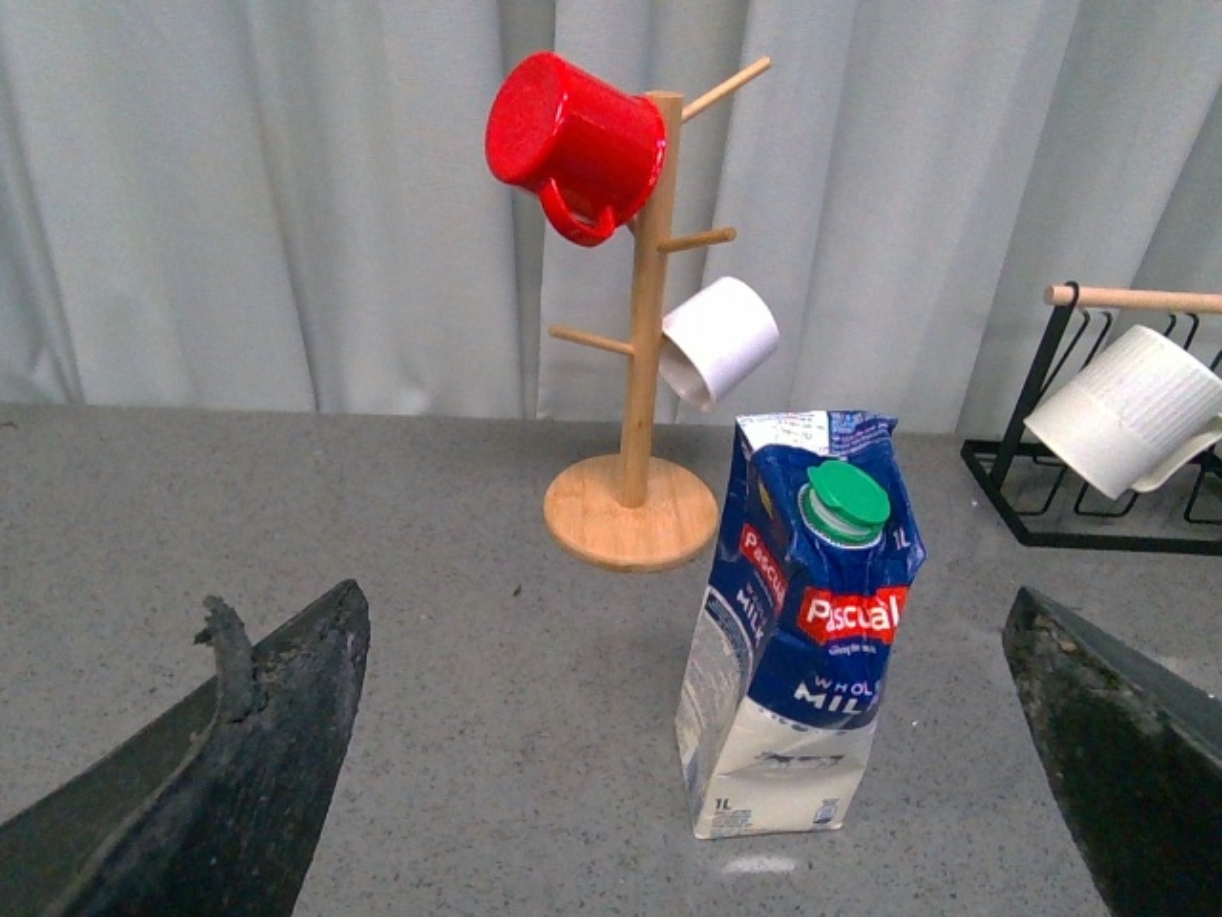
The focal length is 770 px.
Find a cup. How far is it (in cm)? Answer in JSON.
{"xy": [1135, 415], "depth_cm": 50.1}
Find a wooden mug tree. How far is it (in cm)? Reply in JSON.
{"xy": [631, 511], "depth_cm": 56.2}
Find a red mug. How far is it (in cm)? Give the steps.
Location: (579, 142)
Edges: (491, 110), (651, 191)
Apparent size = √((651 - 491)² + (191 - 110)²) = 179 px
Physical size ≈ 9.4 cm
Depth = focal length × physical size / apparent size = 770 × 9.4 / 179 = 40.4 cm
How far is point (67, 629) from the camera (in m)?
0.449
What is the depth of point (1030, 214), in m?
0.621
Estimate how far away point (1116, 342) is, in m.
0.530
